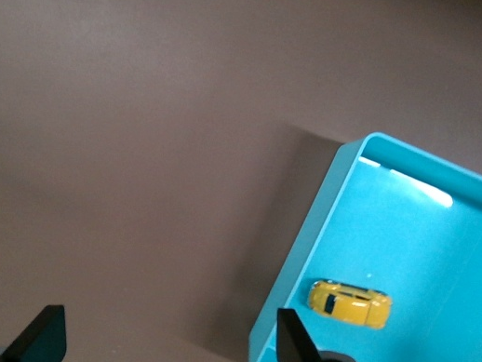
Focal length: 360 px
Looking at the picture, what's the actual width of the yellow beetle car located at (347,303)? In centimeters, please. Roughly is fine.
5 cm
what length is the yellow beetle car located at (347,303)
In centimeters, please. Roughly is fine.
10 cm
